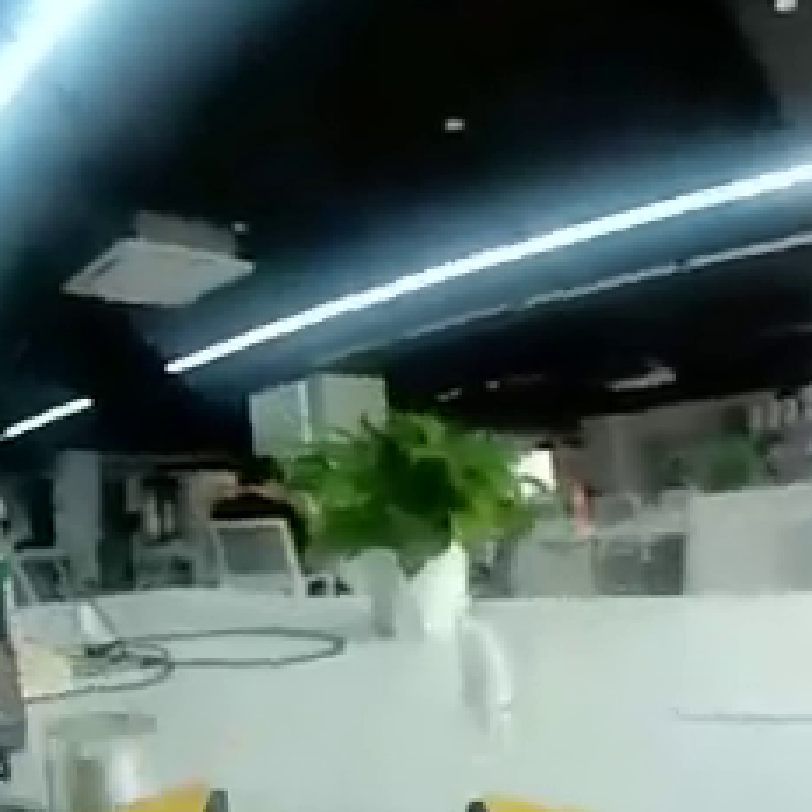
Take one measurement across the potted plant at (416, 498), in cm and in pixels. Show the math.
Real size ≈ 28.8 cm
Opposite edges: (380, 425), (468, 601)
Apparent size = √((468 − 380)² + (601 − 425)²) = 197 px
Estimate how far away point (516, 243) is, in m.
4.151
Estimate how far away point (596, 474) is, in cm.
545.6
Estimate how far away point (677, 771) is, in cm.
40.6
